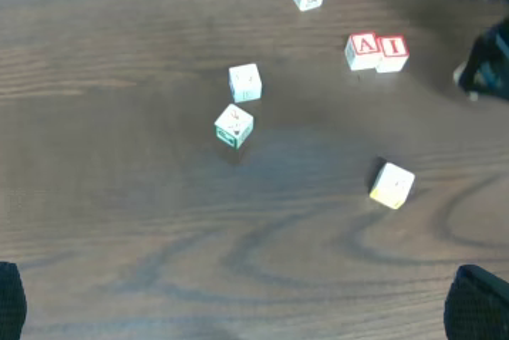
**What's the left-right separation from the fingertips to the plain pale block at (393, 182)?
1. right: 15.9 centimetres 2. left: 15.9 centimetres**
1

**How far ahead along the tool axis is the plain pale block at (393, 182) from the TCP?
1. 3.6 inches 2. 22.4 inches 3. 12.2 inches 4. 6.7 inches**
3

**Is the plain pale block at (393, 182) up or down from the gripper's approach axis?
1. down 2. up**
1

